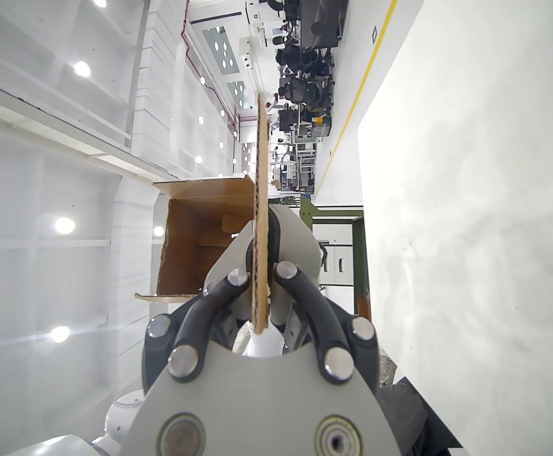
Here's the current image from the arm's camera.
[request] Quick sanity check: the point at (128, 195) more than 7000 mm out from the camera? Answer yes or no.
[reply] no
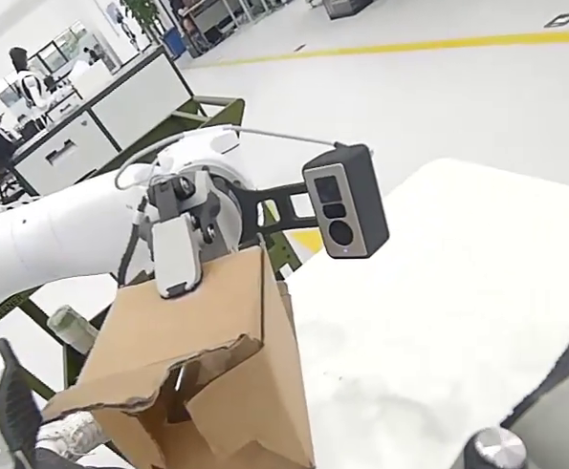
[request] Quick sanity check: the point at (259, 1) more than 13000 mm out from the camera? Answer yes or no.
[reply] no
